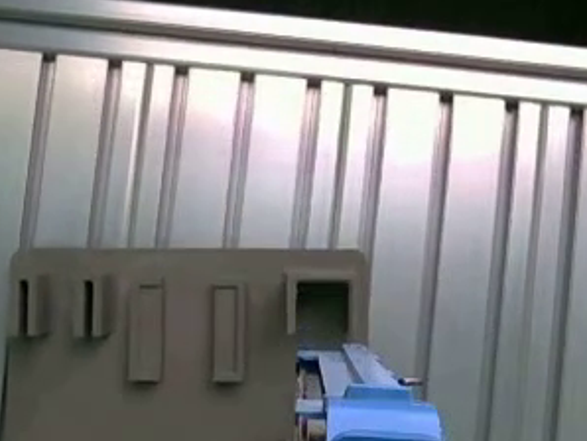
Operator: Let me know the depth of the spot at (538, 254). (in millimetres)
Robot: 461 millimetres
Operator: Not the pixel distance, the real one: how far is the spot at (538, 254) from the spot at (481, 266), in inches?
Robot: 1.4 inches
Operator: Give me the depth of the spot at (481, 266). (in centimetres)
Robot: 46.1 centimetres
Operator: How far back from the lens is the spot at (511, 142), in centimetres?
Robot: 46.8 centimetres
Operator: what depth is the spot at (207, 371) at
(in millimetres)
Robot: 446 millimetres
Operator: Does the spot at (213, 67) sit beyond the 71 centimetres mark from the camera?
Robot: no
